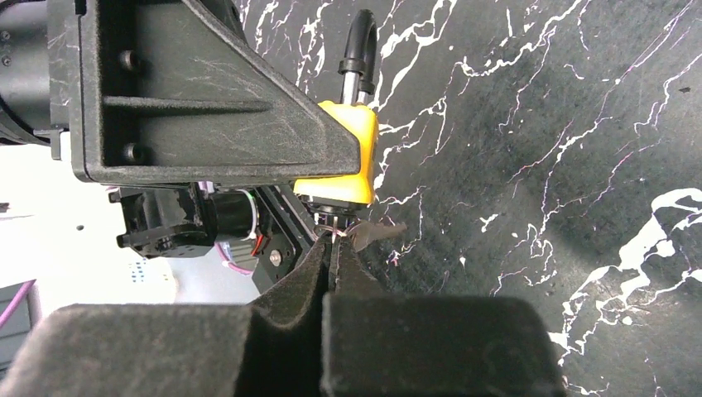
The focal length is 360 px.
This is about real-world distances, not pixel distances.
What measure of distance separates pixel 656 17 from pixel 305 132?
0.607 ft

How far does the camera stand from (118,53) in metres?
0.112

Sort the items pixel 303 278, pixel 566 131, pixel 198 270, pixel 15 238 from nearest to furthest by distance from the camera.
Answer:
pixel 303 278 → pixel 566 131 → pixel 15 238 → pixel 198 270

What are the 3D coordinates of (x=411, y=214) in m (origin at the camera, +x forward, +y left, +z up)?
(0.287, -0.048, -0.010)

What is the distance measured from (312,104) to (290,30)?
1.011ft

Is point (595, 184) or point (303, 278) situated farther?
point (595, 184)

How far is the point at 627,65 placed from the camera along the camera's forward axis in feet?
0.600

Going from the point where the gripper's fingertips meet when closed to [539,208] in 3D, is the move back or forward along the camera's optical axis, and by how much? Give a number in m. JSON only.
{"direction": "forward", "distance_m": 0.069}

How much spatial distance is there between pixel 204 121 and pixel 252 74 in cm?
2.2

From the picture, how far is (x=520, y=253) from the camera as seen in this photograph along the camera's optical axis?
0.750 feet

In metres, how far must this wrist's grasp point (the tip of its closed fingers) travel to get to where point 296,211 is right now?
0.256

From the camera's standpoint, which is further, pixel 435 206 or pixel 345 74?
pixel 435 206

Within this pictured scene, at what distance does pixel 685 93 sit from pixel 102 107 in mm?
242

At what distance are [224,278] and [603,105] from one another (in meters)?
0.514

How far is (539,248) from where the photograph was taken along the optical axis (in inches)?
8.67

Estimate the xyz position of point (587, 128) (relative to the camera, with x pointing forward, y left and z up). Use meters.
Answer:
(0.197, -0.131, 0.041)

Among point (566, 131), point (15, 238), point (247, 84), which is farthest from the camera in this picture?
point (15, 238)

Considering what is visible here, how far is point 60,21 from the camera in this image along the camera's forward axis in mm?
111

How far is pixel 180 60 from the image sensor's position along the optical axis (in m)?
0.119

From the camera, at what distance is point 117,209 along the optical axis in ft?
1.134

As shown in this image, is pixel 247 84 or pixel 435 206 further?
pixel 435 206

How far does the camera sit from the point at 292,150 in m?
0.121

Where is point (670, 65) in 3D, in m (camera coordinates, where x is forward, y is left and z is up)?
(0.171, -0.154, 0.066)

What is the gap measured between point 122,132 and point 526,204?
0.214 metres

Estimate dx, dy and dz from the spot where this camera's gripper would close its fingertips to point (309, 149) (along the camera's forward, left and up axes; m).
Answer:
(-0.028, 0.006, 0.035)

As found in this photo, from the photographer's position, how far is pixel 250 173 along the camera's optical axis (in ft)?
0.386

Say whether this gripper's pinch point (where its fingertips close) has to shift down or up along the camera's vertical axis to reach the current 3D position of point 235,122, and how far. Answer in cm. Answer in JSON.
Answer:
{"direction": "up", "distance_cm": 4.4}
